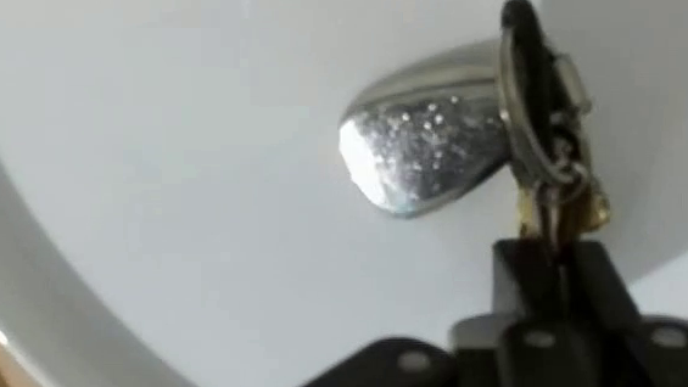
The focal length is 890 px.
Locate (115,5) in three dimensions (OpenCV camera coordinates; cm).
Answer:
(-4.2, -3.5, 16.8)

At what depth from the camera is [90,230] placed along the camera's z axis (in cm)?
17.5

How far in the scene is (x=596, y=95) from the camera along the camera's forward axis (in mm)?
166

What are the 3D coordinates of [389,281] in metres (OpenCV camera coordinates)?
(0.009, 0.017, 0.173)

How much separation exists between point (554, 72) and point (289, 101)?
0.049m

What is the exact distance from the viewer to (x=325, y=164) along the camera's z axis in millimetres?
169

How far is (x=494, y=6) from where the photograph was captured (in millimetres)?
163

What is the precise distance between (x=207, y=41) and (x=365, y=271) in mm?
53

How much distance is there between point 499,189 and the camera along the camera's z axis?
0.560 feet

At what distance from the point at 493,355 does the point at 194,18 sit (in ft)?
0.277

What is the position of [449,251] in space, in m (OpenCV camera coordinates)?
(0.021, 0.011, 0.171)

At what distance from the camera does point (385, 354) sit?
12.0cm

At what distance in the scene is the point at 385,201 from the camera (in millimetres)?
165

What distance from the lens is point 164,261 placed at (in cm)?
17.6

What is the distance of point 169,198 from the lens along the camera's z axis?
174 millimetres

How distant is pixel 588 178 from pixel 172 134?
7.8 centimetres

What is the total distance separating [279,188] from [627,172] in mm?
67

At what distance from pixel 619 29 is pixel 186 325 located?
0.331 ft
